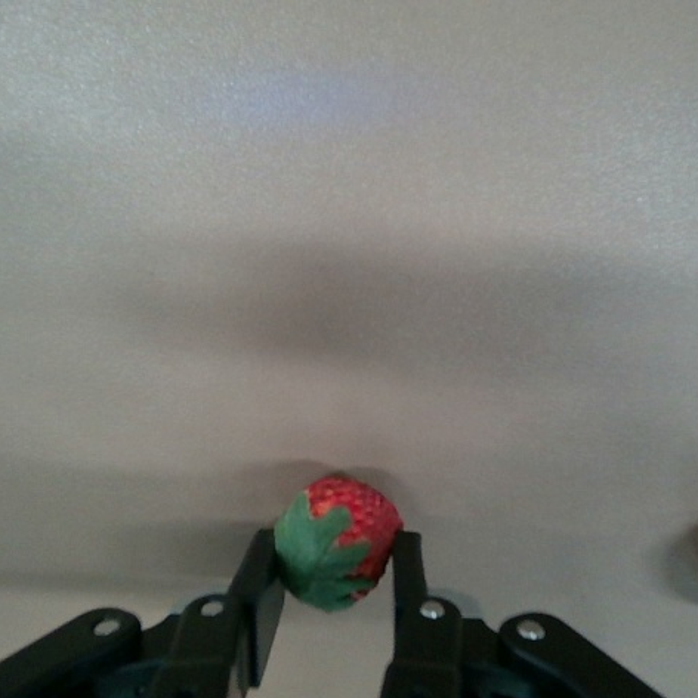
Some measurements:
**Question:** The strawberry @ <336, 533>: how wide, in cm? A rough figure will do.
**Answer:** 3

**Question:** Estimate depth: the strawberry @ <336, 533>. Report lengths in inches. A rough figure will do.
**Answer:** 5

